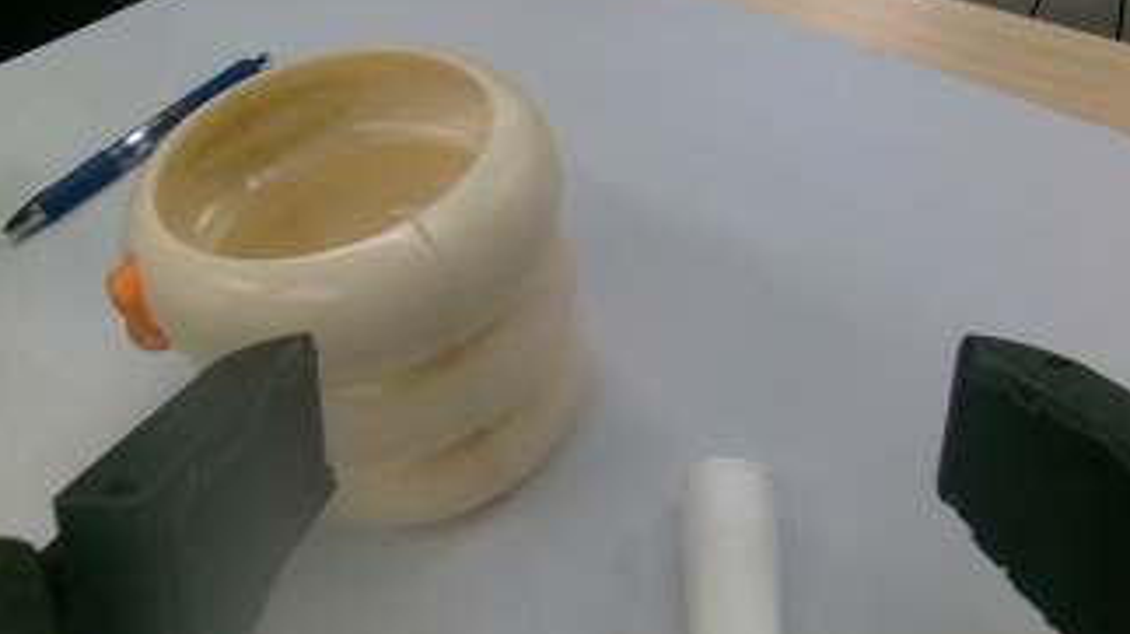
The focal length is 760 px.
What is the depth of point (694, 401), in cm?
23.1
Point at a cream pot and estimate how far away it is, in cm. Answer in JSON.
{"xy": [362, 278], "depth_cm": 14.5}
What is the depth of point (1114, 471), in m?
0.070
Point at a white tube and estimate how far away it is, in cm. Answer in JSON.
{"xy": [732, 600], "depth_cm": 17.0}
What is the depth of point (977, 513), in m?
0.090
